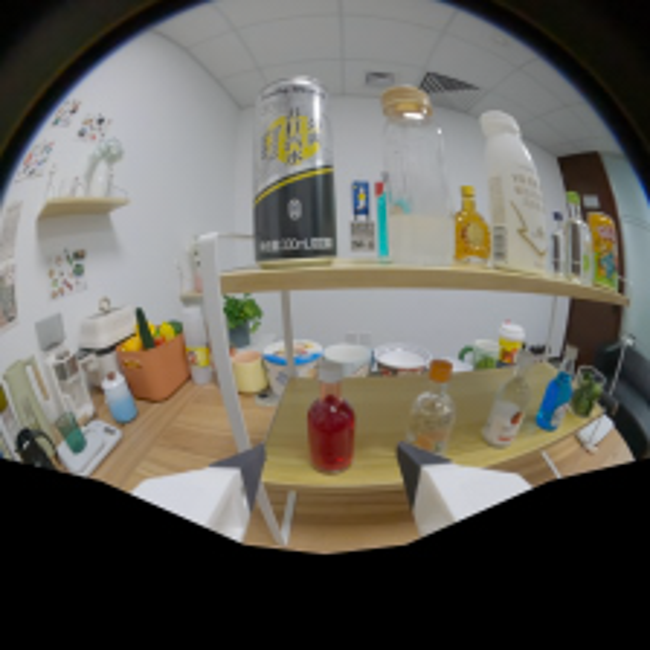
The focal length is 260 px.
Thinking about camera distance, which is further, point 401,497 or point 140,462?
point 140,462

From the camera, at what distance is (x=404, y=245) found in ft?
0.487

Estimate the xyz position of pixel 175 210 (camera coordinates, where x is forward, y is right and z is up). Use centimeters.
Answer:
(107.5, -79.8, 62.3)

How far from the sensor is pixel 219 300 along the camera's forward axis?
13.4cm

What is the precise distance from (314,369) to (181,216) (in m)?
1.186

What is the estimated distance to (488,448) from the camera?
192mm

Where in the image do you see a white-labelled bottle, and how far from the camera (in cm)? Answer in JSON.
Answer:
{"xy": [509, 413], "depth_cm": 17.6}

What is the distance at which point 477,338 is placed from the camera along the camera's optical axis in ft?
6.579

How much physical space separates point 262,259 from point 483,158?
2.502 meters

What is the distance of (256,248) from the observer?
0.490 ft

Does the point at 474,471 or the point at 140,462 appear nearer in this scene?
the point at 474,471

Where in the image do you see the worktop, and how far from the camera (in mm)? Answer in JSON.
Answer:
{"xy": [175, 428], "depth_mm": 459}

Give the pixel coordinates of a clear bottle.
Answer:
(433, 413)

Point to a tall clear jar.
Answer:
[413, 175]

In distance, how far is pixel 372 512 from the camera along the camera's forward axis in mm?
284

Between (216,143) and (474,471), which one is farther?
(216,143)

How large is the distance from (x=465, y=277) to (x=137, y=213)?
3.976 ft

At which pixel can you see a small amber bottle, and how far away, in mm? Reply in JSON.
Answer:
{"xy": [468, 224], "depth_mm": 235}

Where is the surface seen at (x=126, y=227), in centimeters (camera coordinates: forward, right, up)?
(73.5, -82.2, 41.0)

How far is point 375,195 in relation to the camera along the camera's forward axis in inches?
68.32

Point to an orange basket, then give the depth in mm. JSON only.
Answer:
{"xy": [152, 364], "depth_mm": 509}

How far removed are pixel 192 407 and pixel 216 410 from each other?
68 mm

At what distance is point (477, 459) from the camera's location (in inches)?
7.16
